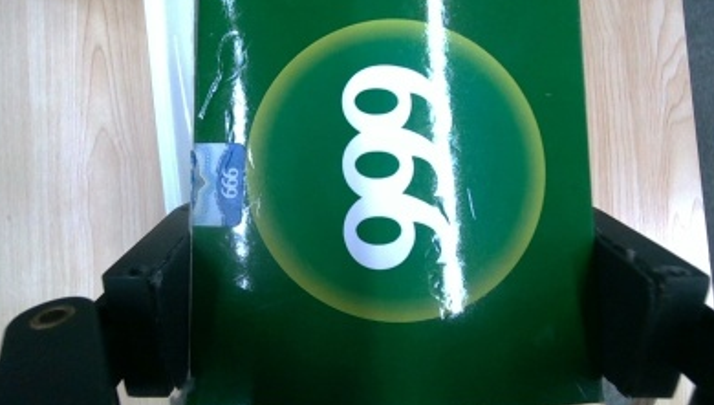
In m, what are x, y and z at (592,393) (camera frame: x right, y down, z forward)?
(0.045, 0.037, 0.078)

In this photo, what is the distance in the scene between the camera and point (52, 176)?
268 millimetres

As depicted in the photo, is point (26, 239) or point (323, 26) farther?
point (26, 239)

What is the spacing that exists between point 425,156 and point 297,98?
0.088 feet

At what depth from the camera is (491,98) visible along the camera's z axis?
77 millimetres

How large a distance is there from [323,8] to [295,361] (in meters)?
0.07

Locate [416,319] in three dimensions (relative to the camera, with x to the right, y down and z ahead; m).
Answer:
(0.011, 0.022, 0.076)

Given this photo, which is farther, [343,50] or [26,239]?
[26,239]

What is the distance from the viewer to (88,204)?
0.27 m

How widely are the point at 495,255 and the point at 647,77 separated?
0.35m

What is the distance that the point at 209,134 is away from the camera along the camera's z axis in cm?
7.5

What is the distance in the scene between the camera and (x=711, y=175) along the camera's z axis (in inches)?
42.01

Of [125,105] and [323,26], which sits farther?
[125,105]

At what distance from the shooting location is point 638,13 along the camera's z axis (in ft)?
1.09

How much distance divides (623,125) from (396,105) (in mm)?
333

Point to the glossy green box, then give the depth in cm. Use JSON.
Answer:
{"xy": [392, 197], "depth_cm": 7.6}

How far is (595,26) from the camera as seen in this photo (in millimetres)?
328

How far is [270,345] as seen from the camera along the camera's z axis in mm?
75
